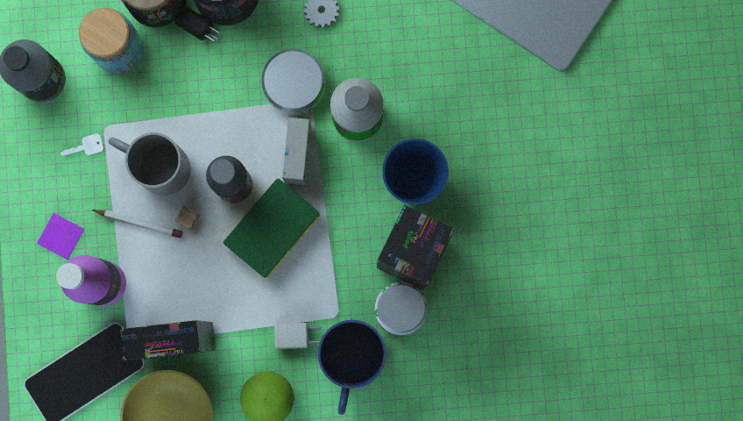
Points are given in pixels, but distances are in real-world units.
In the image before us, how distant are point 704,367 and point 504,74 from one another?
0.474 meters

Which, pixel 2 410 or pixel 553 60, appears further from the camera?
pixel 2 410

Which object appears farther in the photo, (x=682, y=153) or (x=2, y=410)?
(x=2, y=410)

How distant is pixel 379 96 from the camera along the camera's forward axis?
6.196 feet

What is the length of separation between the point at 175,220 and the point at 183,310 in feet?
0.395

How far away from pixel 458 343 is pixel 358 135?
12.14 inches

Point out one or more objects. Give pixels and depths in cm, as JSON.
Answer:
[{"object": "bottle", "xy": [357, 110], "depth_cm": 184.4}, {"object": "mug", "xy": [155, 162], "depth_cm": 199.2}]

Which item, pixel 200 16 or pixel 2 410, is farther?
pixel 2 410

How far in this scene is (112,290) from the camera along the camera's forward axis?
1.893 metres

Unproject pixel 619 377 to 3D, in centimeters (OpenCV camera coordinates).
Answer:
(32.9, 22.2, 197.5)

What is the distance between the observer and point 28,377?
196.7 centimetres

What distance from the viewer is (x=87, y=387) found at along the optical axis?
77.35 inches

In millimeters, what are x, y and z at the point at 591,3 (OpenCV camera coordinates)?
(298, -279, 2007)

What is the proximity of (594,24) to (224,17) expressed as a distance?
49.7cm

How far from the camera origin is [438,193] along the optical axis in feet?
6.229

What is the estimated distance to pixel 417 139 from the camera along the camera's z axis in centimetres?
190.4

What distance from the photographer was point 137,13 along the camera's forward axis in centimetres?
193.3

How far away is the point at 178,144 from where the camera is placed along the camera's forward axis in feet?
6.556
